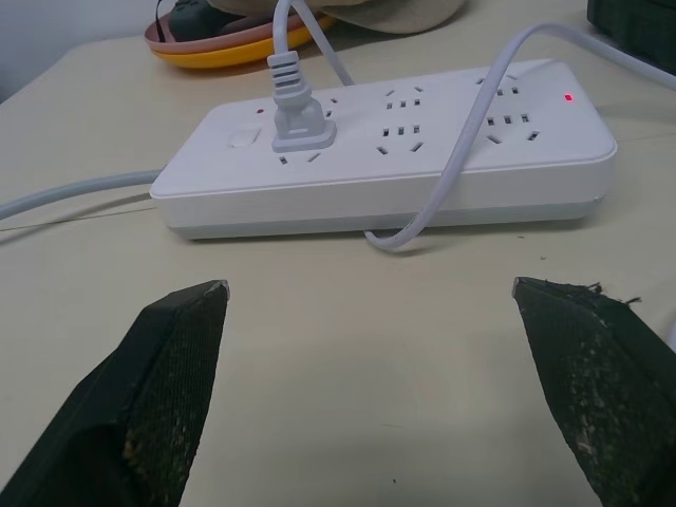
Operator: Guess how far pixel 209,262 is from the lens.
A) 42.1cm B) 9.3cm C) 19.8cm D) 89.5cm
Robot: C)
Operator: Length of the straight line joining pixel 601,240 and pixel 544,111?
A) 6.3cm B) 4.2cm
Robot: A)
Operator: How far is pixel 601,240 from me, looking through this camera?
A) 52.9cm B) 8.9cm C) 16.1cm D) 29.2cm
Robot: C)
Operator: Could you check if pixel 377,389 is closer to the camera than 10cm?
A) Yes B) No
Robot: B)
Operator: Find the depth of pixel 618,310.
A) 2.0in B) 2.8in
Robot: B)
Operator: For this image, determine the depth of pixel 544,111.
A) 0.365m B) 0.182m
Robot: B)
